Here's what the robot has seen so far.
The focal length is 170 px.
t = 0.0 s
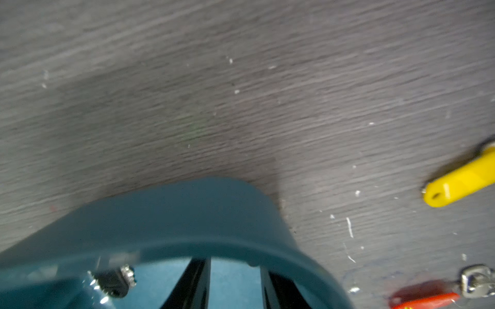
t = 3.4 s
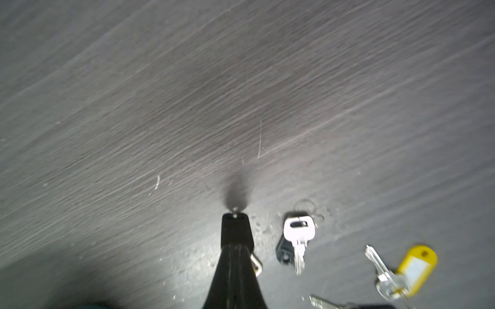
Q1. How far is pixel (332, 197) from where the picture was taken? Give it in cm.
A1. 14.4 centimetres

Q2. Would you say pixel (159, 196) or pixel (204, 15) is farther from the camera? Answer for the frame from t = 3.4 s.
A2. pixel (159, 196)

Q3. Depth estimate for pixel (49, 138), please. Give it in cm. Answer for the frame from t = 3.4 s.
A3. 14.8 centimetres

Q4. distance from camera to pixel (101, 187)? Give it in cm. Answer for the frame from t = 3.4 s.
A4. 15.4 centimetres

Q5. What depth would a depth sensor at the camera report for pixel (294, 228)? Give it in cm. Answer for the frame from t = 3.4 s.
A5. 14.7 centimetres

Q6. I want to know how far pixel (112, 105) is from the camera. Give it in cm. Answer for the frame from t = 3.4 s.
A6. 13.9 centimetres

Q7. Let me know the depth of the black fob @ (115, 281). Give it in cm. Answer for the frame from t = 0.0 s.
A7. 11.9 centimetres

